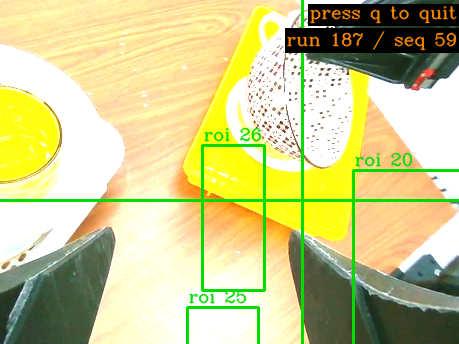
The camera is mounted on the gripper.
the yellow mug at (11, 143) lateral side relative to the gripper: left
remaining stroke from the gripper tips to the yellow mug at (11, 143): 157 mm
